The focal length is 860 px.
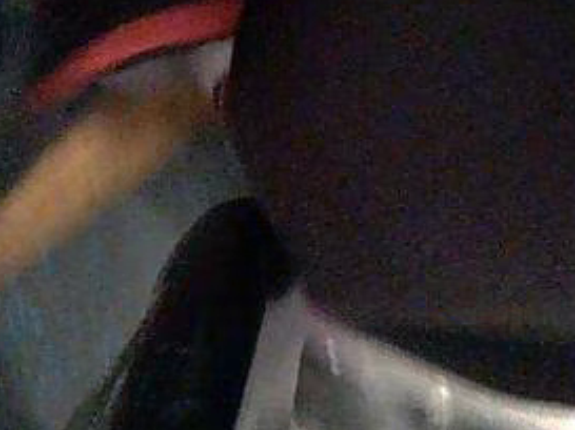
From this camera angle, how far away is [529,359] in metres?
0.069

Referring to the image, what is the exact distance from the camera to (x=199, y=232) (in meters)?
0.078

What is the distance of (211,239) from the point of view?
77mm

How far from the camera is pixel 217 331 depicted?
0.071 meters
